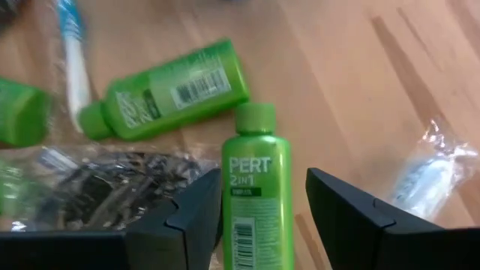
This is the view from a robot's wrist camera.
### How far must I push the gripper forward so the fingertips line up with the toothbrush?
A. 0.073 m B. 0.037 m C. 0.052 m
A

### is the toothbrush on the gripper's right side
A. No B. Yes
A

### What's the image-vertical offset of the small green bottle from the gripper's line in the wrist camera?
down: 0.010 m

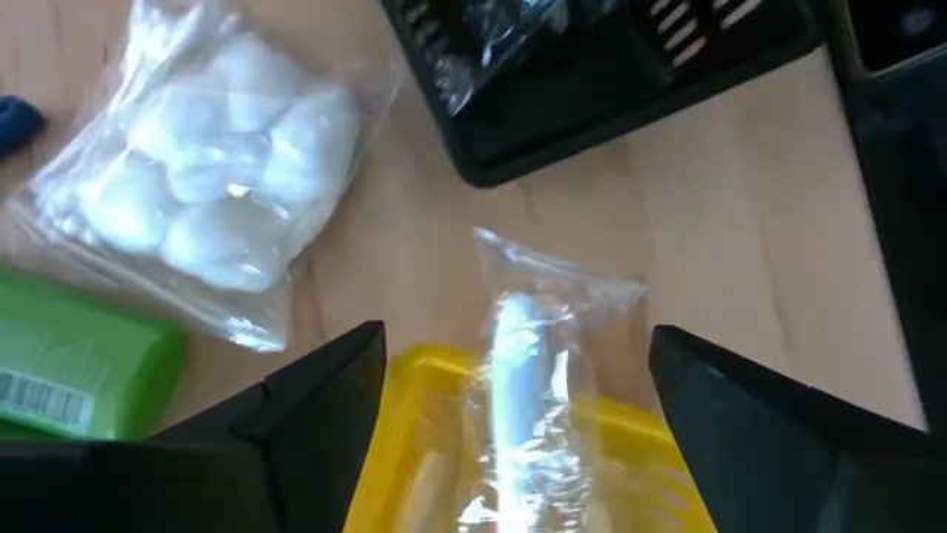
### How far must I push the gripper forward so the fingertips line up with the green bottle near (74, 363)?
0.015 m

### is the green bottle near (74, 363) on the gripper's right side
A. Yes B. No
B

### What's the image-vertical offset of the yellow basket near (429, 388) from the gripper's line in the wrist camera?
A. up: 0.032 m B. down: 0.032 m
B

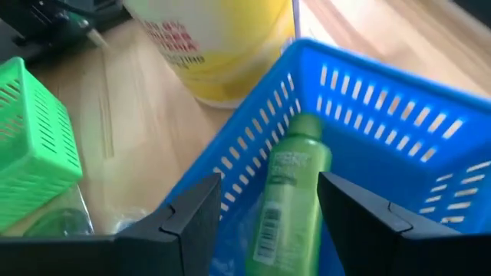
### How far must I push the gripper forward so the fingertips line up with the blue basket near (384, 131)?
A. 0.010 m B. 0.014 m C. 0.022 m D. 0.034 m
D

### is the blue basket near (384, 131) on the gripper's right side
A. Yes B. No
A

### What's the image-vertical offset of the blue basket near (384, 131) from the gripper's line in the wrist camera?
up: 0.011 m

